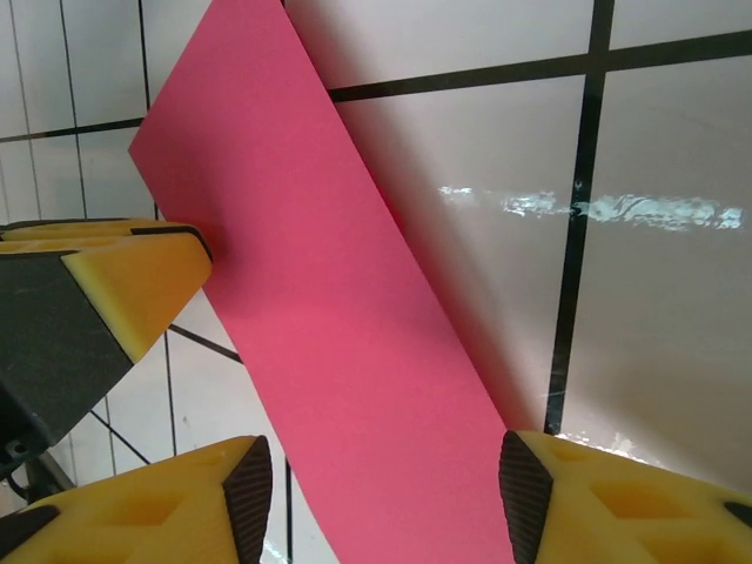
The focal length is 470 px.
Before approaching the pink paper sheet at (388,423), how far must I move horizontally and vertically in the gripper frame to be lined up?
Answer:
0.002 metres right, then 0.027 metres down.
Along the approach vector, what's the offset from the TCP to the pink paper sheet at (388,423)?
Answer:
~0.039 metres.
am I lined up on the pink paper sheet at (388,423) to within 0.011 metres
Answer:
No.
